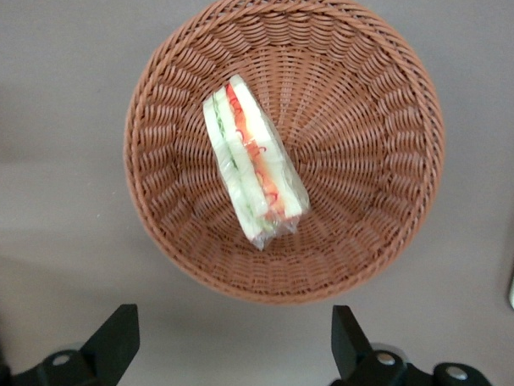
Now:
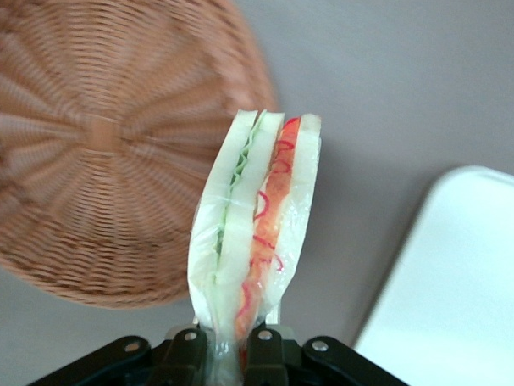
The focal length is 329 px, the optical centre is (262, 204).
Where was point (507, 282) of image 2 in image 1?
out of view
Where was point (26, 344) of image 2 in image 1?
[228, 360]
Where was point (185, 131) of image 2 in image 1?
[343, 138]
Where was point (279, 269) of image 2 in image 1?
moved
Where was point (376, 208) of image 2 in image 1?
[509, 151]
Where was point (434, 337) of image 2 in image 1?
out of view
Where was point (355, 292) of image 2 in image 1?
[504, 227]
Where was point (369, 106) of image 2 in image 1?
[486, 70]
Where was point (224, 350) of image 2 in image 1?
moved
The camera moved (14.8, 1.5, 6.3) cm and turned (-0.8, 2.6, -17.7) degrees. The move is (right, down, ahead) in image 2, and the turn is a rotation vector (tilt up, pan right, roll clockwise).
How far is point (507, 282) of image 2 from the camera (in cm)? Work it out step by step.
In image 1: out of view, so can't triangulate
Depth ≈ 30.3 cm
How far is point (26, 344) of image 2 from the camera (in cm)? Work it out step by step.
In image 1: (228, 360)
Lens distortion: small
Without the rotation = (228, 360) rotated by (0.8, -2.6, 17.7) degrees = (168, 336)
Parallax in x = 168 − 26 = 142 px
Pixels from centre = 168 − 262 = -94 px
Depth = (focal length × move right − pixels from centre × move ahead) / parallax = (329 × 14.8 − (-94) × 6.3) / 142 = (4869.2 − (-592.2)) / 142 = 5461.4 / 142 = 38.5 cm
